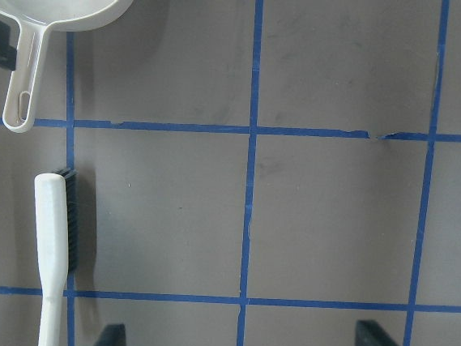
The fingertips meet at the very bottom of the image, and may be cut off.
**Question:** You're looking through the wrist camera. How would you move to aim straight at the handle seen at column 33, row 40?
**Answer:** Jog 8.3 inches to the left and 8.1 inches up.

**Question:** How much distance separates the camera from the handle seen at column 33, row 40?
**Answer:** Depth: 16.4 inches.

